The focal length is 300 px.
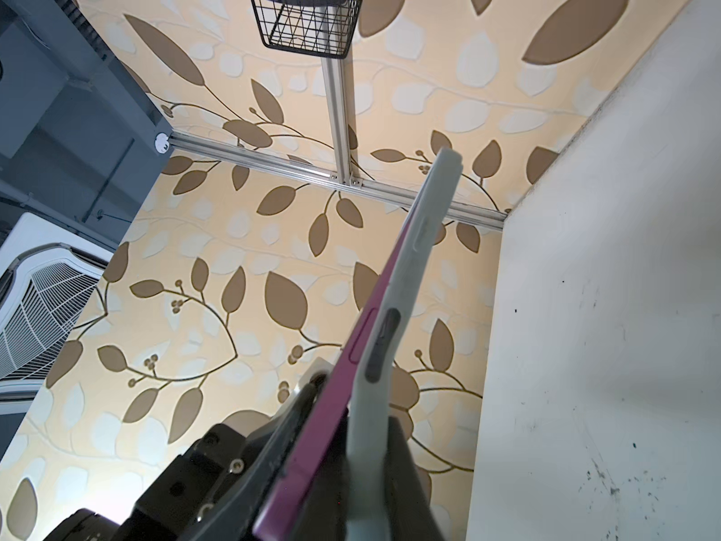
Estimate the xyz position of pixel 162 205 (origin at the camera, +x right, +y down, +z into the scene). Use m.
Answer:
(-0.545, -0.169, 0.842)

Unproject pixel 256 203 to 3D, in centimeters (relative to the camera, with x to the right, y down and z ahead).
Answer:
(-28.6, -17.4, 83.7)

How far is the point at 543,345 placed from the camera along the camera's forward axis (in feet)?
1.395

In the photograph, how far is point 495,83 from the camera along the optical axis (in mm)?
473

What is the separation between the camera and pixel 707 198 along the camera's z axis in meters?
0.234

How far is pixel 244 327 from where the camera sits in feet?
2.407

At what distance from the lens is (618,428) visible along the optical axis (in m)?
0.270

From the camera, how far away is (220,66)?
61.0cm

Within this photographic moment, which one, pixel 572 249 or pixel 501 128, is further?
pixel 501 128

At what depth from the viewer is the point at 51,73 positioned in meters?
1.734

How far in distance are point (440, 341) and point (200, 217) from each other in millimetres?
696

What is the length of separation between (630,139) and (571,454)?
0.338 meters

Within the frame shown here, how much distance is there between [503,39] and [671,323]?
388mm

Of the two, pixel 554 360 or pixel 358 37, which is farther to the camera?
pixel 358 37

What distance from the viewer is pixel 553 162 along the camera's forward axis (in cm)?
52.9

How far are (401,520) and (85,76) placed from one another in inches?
106.71

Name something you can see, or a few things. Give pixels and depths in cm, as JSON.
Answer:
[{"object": "pink phone", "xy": [324, 422], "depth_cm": 8.3}]

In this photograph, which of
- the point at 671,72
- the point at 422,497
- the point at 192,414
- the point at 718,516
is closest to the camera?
the point at 422,497
